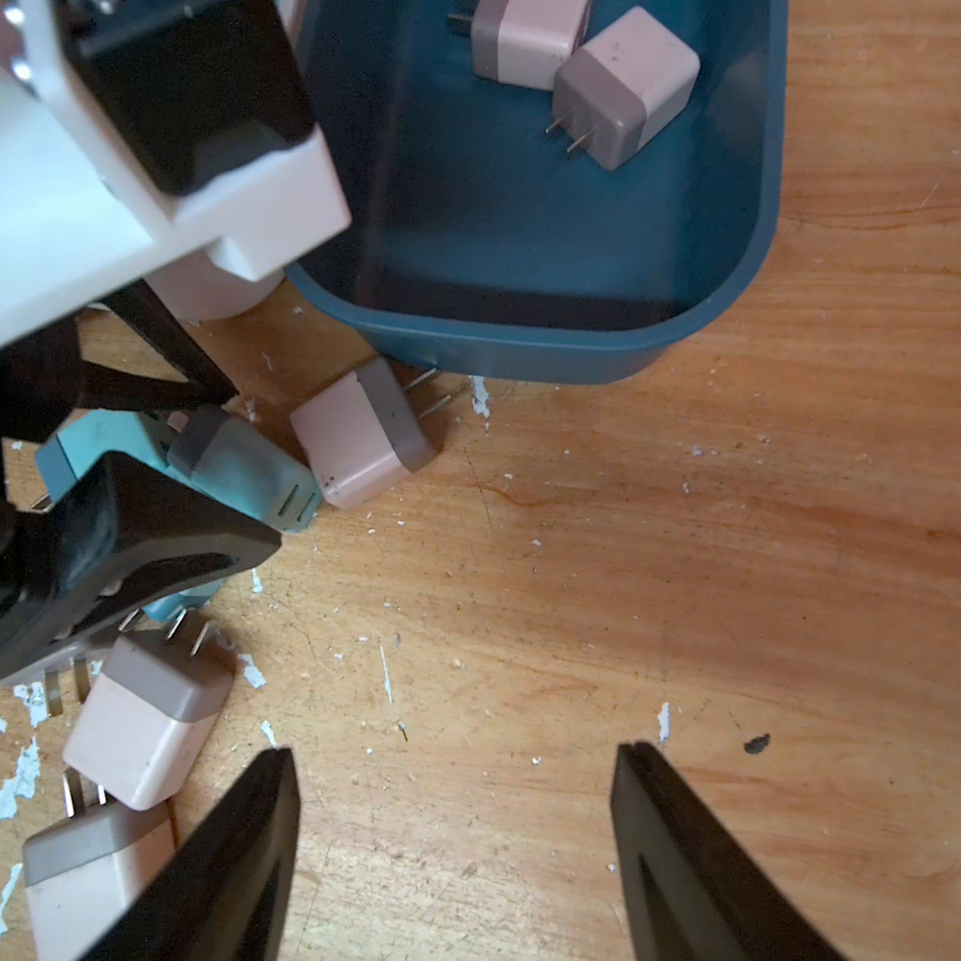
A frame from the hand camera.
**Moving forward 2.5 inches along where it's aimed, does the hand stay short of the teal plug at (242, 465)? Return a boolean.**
true

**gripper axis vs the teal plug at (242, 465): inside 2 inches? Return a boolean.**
false

